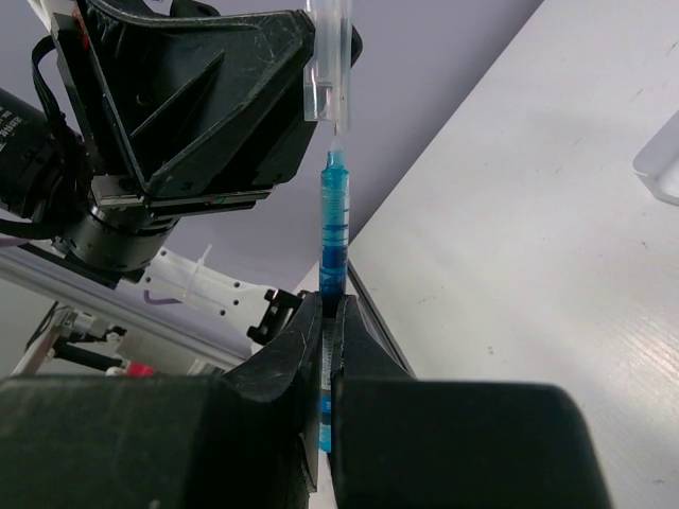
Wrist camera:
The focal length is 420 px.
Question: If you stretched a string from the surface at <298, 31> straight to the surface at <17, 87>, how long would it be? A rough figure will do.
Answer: 65 centimetres

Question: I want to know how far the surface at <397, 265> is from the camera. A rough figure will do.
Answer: 61 centimetres

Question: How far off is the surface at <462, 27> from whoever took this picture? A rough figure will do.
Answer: 70 centimetres

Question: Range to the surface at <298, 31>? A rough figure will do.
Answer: 11 centimetres

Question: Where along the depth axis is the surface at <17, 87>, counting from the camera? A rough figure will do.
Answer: 56 centimetres

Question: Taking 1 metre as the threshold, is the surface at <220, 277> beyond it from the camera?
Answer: no

